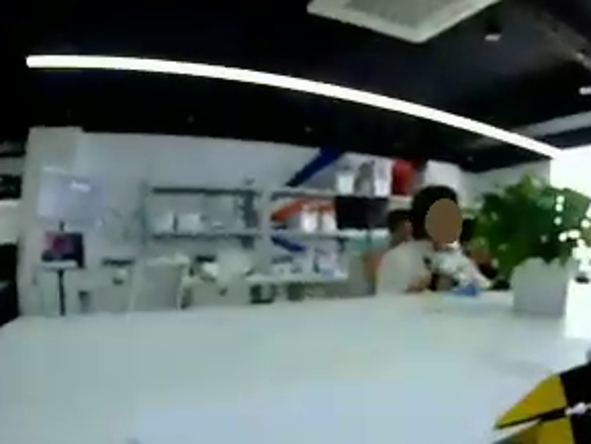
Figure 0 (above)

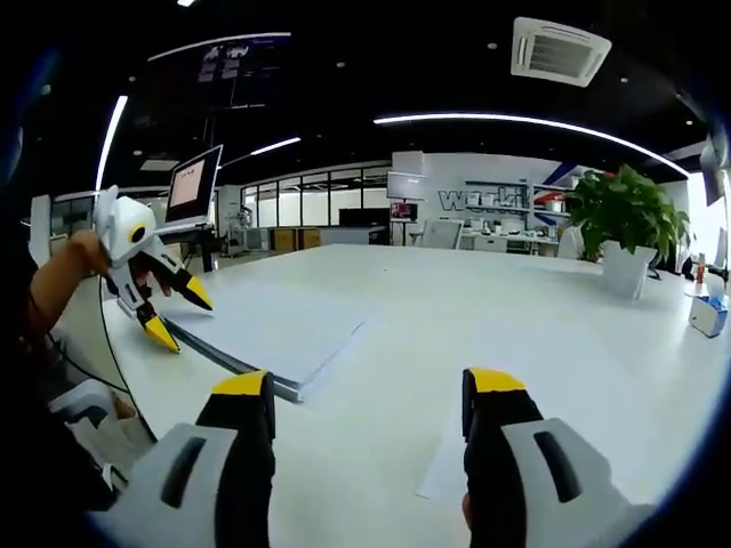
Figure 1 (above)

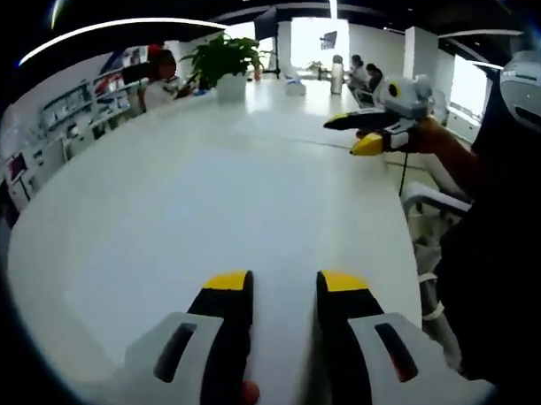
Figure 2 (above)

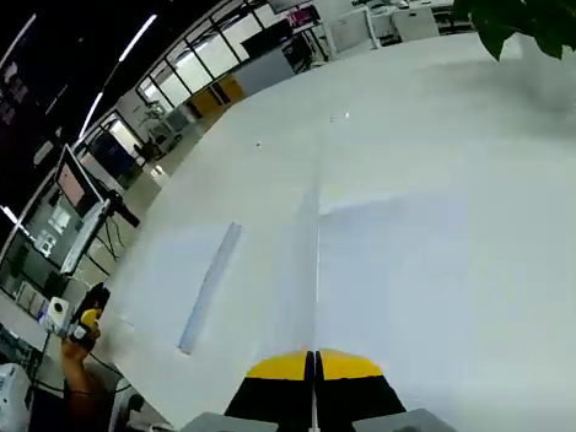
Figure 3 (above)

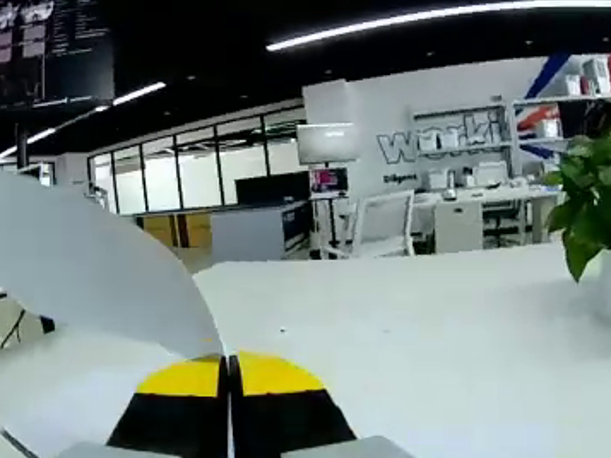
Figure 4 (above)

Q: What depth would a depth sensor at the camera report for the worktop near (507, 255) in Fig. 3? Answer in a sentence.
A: The camera sees the worktop near (507, 255) in Fig. 3 at a depth of 0.6 feet.
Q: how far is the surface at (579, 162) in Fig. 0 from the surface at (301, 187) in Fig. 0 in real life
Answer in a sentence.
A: Taking depth into account, the surface at (301, 187) in Fig. 0 and the surface at (579, 162) in Fig. 0 are 12.7 feet apart.
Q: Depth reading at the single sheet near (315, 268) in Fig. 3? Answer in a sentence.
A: The camera's distance to the single sheet near (315, 268) in Fig. 3 comes out to 0.9 feet.
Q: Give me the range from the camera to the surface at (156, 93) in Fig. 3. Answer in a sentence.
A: The picture puts the surface at (156, 93) in Fig. 3 at a depth of 18.1 feet.
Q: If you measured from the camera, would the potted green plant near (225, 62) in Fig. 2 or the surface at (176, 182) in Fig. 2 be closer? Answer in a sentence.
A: The nearer to the camera, of the potted green plant near (225, 62) in Fig. 2 and the surface at (176, 182) in Fig. 2, is the surface at (176, 182) in Fig. 2.
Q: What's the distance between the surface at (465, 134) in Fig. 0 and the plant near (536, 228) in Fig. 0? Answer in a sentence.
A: The straight-line distance between the surface at (465, 134) in Fig. 0 and the plant near (536, 228) in Fig. 0 is 18.5 feet.
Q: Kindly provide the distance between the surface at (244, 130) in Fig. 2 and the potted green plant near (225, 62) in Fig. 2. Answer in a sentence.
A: A string stretched from the surface at (244, 130) in Fig. 2 to the potted green plant near (225, 62) in Fig. 2 would measure 1.5 feet.
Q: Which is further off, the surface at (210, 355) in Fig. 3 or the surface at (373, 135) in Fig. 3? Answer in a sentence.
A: Seen from the camera, of the surface at (210, 355) in Fig. 3 and the surface at (373, 135) in Fig. 3 the further one is the surface at (373, 135) in Fig. 3.
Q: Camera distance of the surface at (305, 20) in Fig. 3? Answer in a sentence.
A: Measured from the camera, the surface at (305, 20) in Fig. 3 is 7.6 feet away.
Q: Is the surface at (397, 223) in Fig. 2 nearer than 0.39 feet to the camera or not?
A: no
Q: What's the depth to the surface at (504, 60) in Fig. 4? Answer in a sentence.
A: The distance between the lens and the surface at (504, 60) in Fig. 4 is 14.4 feet.
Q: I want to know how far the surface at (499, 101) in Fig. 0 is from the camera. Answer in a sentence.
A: As far as I can tell, the surface at (499, 101) in Fig. 0 is 15.8 feet from the camera.
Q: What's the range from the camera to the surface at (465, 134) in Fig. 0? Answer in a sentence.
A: From where the picture was taken, the surface at (465, 134) in Fig. 0 is about 19.5 feet away.
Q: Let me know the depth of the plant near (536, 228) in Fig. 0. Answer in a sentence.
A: Looking through the camera, the plant near (536, 228) in Fig. 0 is about 2.7 feet away.
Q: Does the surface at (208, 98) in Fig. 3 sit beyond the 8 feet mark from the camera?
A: yes
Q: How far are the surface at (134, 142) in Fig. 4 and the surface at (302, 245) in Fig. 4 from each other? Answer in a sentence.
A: The Euclidean distance from the surface at (134, 142) in Fig. 4 to the surface at (302, 245) in Fig. 4 measures 10.8 feet.
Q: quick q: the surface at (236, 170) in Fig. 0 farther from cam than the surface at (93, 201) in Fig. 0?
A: yes
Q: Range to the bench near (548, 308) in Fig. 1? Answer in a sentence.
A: Looking through the camera, the bench near (548, 308) in Fig. 1 is about 1.1 feet away.
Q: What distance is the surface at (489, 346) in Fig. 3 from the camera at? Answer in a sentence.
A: Looking through the camera, the surface at (489, 346) in Fig. 3 is about 0.4 feet away.
